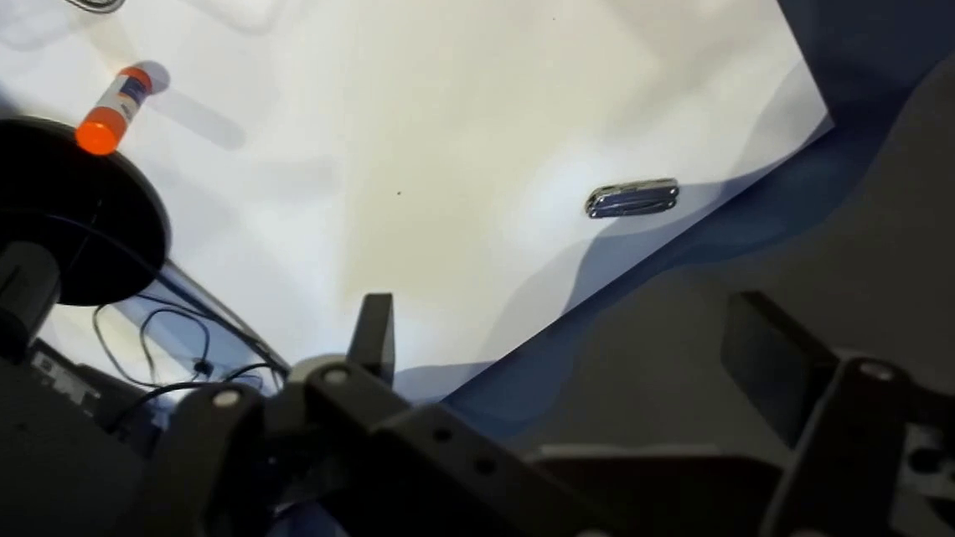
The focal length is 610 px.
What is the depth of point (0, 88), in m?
0.505
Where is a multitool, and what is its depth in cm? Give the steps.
Position in the image: (632, 198)
Edge pixels: (585, 205), (678, 193)
Size in pixels = √((678 − 585)² + (205 − 193)²) = 94 px
True size ≈ 10.0 cm
Depth = focal length × true size ÷ size in pixels = 610 × 10.0 ÷ 94 = 64.9 cm
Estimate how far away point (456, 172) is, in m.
0.614
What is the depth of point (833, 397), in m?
0.101
